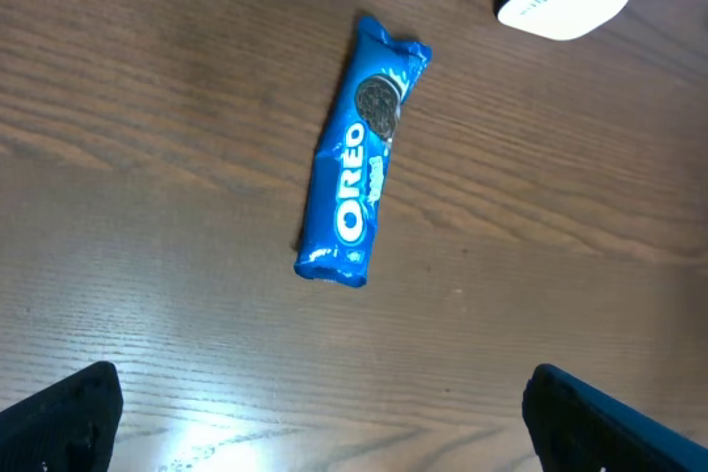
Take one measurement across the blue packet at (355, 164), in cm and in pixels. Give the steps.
Actual size: about 18.7 cm
Edges: (323, 278), (392, 39)
Size in the image = sqrt((392 - 323)^2 + (278 - 39)^2) = 249 px
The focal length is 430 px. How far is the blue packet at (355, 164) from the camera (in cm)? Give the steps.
Distance from the camera = focal length * actual size / size in the image = 430 * 18.7 / 249 = 32.3 cm
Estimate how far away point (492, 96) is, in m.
0.371
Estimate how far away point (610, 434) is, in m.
0.068
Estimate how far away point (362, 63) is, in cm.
31.0
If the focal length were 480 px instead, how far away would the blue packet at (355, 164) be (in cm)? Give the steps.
Distance from the camera = focal length * actual size / size in the image = 480 * 18.7 / 249 = 36.0 cm
